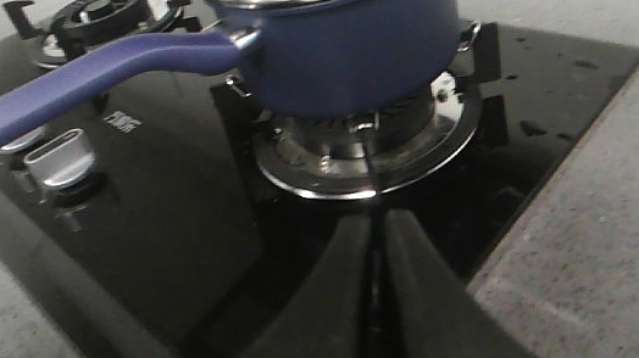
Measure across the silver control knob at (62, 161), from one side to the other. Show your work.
Physical span ≈ 3.6 cm
Edge pixels: (51, 141), (75, 182)
Span in pixels = √((75 − 51)² + (182 − 141)²) = 48 px
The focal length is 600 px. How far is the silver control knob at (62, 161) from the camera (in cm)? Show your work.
Distance from the camera = focal length × physical span ÷ span in pixels = 600 × 3.6 ÷ 48 = 45.0 cm
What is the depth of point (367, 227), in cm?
10.4
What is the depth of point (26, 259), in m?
0.413
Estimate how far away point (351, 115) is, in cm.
35.8
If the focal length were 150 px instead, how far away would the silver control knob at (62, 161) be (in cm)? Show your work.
Distance from the camera = focal length × physical span ÷ span in pixels = 150 × 3.6 ÷ 48 = 11.2 cm
